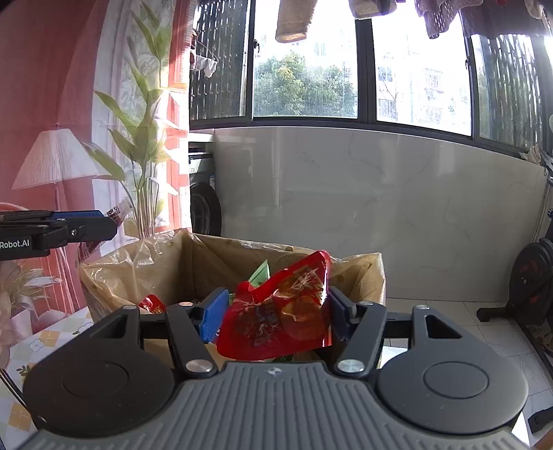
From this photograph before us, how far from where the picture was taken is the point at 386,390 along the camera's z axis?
45 millimetres

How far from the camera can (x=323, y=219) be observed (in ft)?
4.831

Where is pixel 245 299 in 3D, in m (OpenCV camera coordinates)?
(-0.015, 0.036, 0.128)

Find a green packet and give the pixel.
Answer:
[261,273]

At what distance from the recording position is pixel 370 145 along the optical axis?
128.9 cm

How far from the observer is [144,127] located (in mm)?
644

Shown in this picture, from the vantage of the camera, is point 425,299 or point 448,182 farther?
point 425,299

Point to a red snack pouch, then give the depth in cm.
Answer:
(280, 318), 11.9 cm

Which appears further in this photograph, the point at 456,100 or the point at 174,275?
the point at 456,100

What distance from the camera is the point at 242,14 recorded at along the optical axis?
1371 mm

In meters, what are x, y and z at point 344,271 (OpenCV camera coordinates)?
(0.080, 0.048, 0.283)

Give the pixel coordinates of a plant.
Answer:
[145, 145]

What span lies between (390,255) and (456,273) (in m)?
0.490

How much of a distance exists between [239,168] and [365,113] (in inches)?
32.88

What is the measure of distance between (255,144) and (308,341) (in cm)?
146.1

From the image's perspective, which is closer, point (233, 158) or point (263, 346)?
point (263, 346)

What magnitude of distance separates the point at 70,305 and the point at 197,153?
3.442ft

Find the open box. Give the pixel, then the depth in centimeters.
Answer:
[194,263], 38.8 centimeters

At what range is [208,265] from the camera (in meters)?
0.376

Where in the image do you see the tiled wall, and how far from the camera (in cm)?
(380, 215), 137.7 cm

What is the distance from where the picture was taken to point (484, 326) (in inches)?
41.80

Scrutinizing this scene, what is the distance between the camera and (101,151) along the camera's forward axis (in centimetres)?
52.6

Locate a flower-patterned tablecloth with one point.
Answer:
(45, 339)
